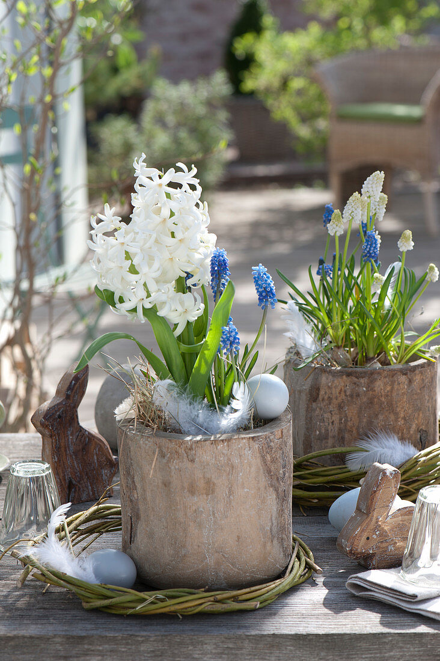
Judging by the image, how wide do you think the bark-covered pot located at x=208, y=506 is in mm?
129mm

In this picture, how far from the camera is the wooden rabbit figurine located at x=73, y=443 in mm?
1089mm

Please, the length of the wooden rabbit figurine located at x=73, y=443 in mm?
113mm

Judging by the image, how wide do you think the white feather located at x=201, y=411 is in mm?
26mm

